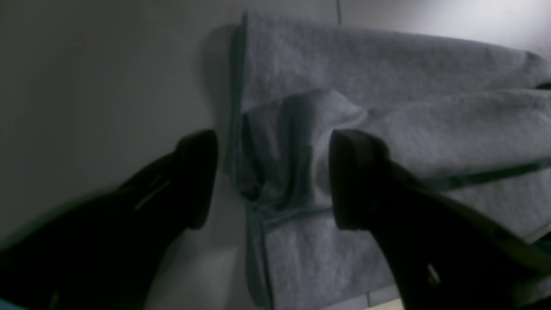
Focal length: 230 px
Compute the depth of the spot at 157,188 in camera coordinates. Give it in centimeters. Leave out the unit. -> 7.0
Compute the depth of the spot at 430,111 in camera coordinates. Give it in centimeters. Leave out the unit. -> 16.7
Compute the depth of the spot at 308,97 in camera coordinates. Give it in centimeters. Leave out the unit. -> 13.0
